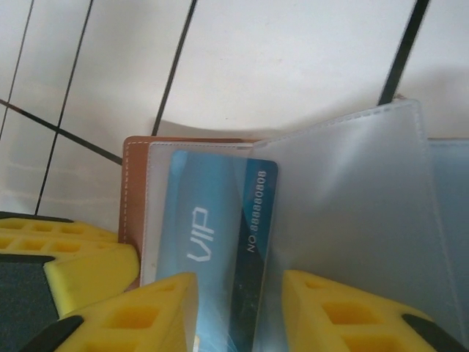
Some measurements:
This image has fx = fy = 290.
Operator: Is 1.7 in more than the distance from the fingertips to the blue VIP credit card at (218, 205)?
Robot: Yep
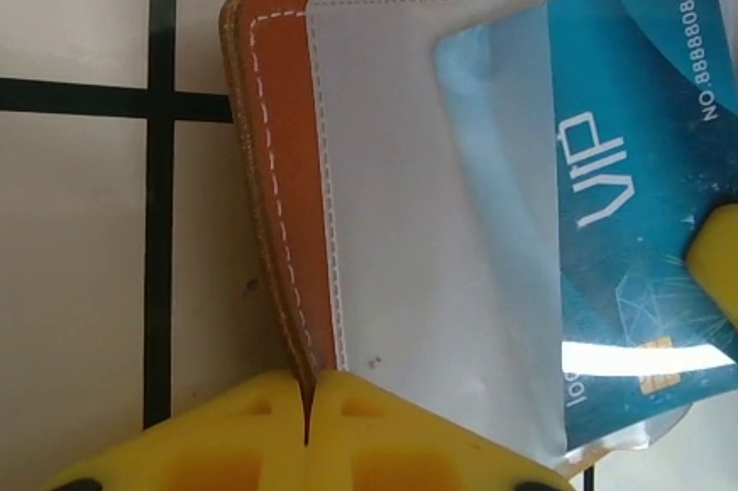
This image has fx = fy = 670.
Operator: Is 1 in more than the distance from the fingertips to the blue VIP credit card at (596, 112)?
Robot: Nope
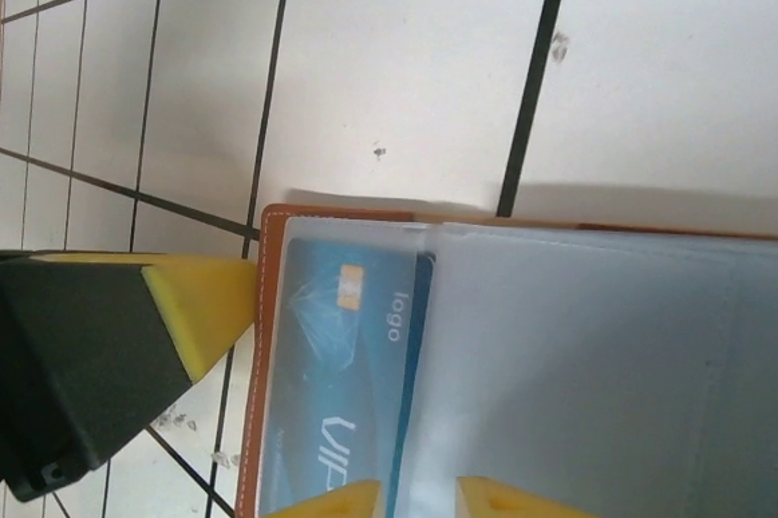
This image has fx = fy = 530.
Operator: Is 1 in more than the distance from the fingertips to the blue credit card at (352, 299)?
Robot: Nope
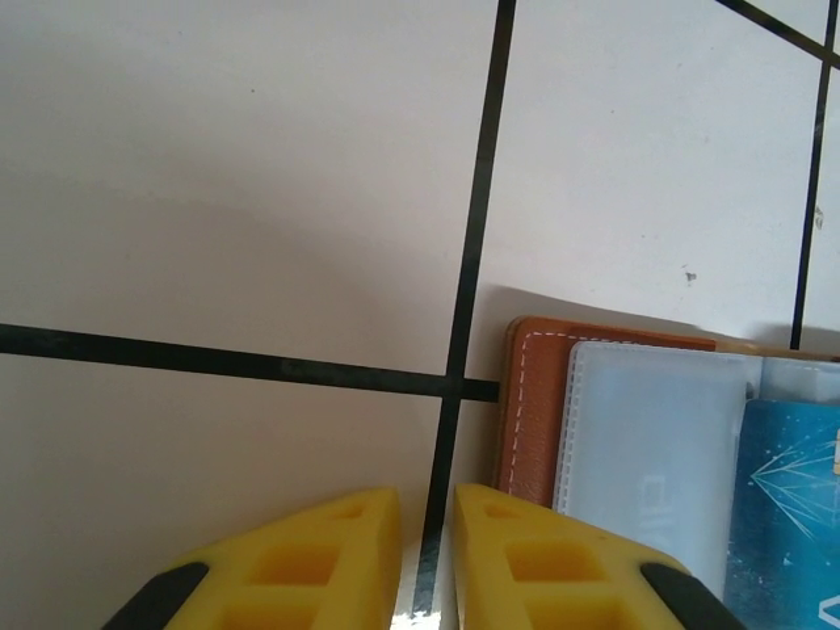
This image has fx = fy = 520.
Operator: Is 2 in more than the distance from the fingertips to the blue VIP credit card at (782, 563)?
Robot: Nope
